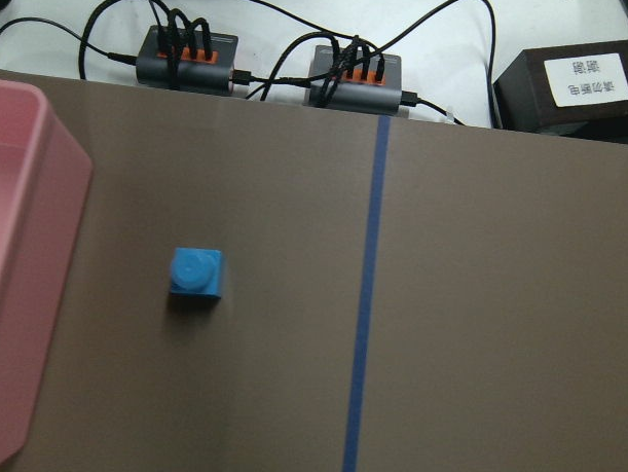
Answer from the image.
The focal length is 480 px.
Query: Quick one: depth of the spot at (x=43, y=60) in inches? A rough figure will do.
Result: Around 20 inches.
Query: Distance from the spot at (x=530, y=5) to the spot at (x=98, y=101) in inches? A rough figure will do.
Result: Around 19 inches.
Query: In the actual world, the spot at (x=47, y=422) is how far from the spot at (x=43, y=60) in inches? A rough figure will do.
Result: Around 15 inches.
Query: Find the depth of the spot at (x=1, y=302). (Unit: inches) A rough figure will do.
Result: Around 11 inches.
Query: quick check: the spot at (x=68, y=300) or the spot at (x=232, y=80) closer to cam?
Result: The spot at (x=68, y=300).
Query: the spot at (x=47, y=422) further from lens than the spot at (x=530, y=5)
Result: No.
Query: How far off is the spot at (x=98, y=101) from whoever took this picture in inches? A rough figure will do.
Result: Around 15 inches.
